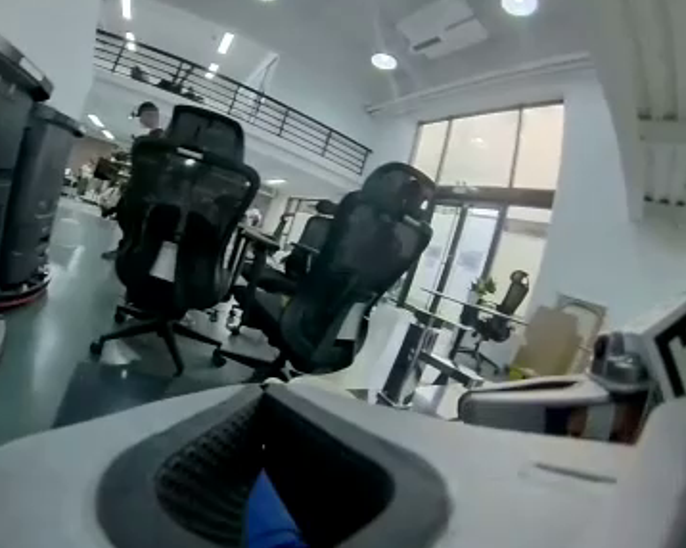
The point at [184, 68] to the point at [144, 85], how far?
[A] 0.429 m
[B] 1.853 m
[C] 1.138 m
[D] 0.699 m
C

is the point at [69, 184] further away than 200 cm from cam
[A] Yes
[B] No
A

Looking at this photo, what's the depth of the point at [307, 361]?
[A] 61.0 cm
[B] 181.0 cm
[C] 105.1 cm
C

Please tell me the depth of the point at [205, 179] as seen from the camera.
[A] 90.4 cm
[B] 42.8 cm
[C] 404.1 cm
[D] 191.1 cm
A

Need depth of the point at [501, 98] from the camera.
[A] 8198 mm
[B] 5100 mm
B

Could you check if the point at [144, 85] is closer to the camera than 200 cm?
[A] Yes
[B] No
B

